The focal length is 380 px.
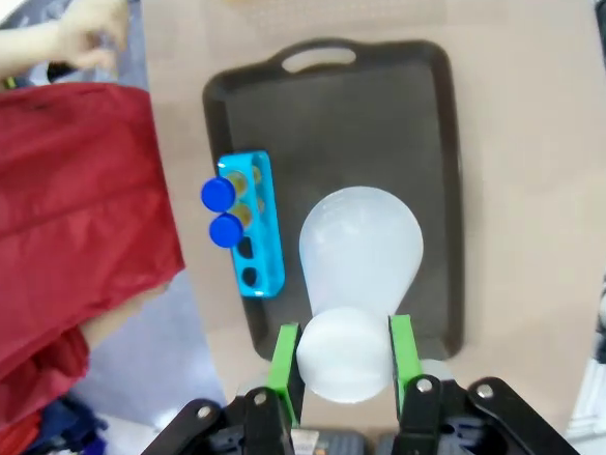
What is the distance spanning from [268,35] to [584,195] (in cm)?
43.8

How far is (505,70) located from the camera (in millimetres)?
365

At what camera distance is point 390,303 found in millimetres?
166

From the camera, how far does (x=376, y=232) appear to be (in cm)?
20.6

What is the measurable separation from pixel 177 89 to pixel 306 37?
18.3cm

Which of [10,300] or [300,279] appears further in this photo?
[300,279]

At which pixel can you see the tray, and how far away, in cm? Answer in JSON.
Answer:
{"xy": [413, 110], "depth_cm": 40.1}

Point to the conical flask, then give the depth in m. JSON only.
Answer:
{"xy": [362, 245], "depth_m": 0.197}

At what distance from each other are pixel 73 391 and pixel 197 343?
1.452m

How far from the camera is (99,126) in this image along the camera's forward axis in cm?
45.7

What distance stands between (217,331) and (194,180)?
0.758 feet

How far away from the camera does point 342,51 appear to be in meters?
0.396

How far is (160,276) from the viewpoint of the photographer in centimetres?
58.3

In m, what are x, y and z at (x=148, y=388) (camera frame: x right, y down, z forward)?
(-0.937, 0.958, 1.998)

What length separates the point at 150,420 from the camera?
2.105m

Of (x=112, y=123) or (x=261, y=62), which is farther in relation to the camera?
(x=112, y=123)

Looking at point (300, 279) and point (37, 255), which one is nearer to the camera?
point (37, 255)

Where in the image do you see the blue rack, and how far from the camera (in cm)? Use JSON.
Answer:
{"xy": [257, 234], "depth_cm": 42.6}

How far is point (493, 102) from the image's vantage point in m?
0.379

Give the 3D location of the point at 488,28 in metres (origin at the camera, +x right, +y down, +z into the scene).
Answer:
(0.211, -0.232, 0.355)
